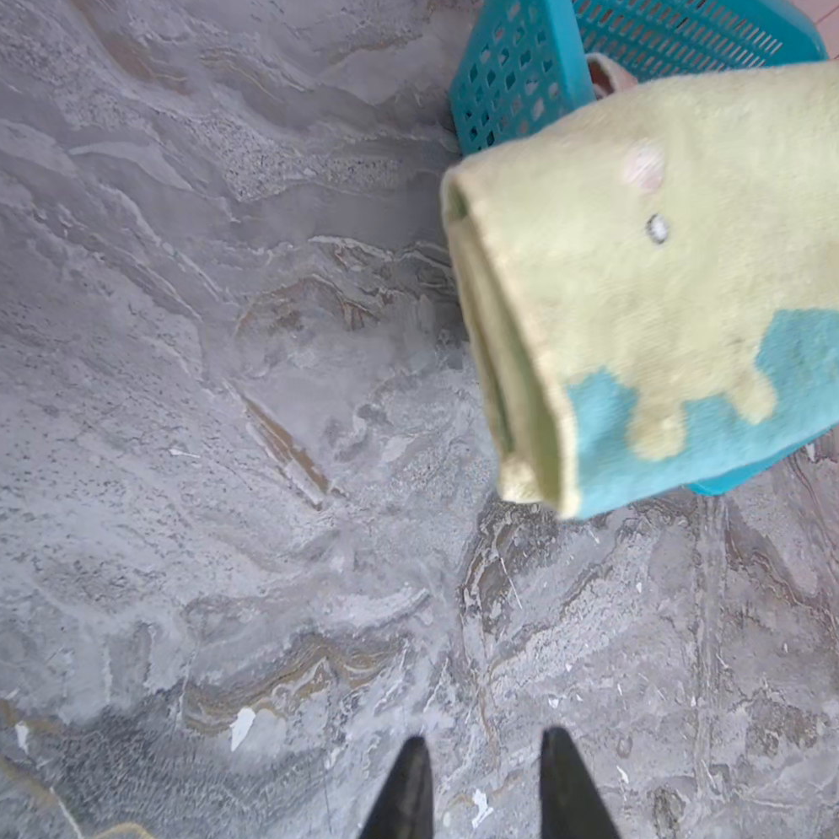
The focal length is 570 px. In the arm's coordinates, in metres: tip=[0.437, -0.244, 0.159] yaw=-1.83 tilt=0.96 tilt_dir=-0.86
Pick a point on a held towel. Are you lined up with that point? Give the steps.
Held towel: pixel (702, 269)
Spot straight below the gripper: (229, 686)
Error right in the picture: about 0.108 m
Error up in the picture: about 0.131 m
Picture right, in the arm's axes = (cos(yaw), sin(yaw)) = (cos(-1.83), sin(-1.83)) = (-0.256, -0.967)
Picture up, in the arm's axes = (-sin(yaw), cos(yaw)) = (0.967, -0.256)
Move = error right * picture right + error up * picture up = 0.108 * (-0.256, -0.967) + 0.131 * (0.967, -0.256) = (0.099, -0.138) m
New position = tip + move = (0.437, -0.244) + (0.099, -0.138) = (0.536, -0.382) m
Length of the move = sqrt(0.099^2 + (-0.138)^2) = 0.170 m
Lined up (within 0.02 m)? 0.170 >= 0.02, so no
